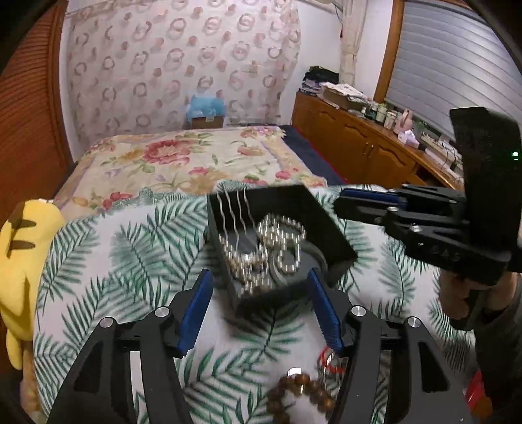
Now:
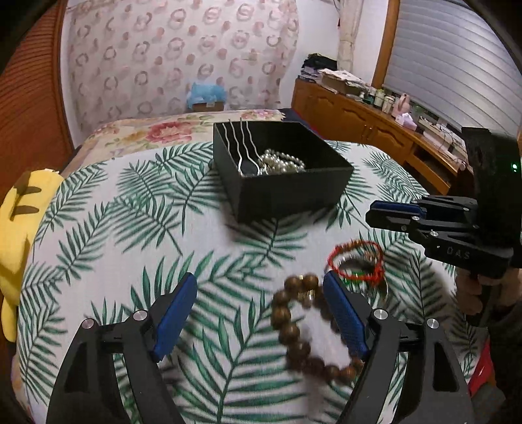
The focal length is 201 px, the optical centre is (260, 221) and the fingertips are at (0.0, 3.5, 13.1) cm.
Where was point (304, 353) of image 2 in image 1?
out of view
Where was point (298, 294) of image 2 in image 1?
[290, 386]
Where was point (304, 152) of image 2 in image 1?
[305, 217]
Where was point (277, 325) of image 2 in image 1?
[271, 412]
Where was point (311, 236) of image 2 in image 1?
[308, 326]
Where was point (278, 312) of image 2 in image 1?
[272, 406]
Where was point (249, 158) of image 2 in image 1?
[247, 236]
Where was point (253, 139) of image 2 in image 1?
[251, 208]
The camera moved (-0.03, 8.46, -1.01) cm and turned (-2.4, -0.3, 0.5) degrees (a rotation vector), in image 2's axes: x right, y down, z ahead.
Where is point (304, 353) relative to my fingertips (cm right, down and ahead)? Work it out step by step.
Same point in image 1: out of view, so can't triangulate
Depth ≈ 11.4 cm
Right of the camera ≈ 3.0 cm
Down from the camera ≈ 9.0 cm
Offset = (right, down, depth) - fingertips = (3.0, 9.0, 11.4) - (0.0, 3.5, 13.1) = (3.0, 5.5, -1.7) cm
Would closing now pinch that exact spot? no
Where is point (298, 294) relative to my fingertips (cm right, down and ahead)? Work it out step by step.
Same point in image 1: (290, 386)
Lens distortion: too large to triangulate
Depth ≈ 14.3 cm
Right of the camera ≈ 2.8 cm
Down from the camera ≈ 5.4 cm
Offset = (right, down, depth) - fingertips = (2.8, 5.4, 14.3) - (0.0, 3.5, 13.1) = (2.8, 1.9, 1.2) cm
Would closing now pinch that exact spot? no
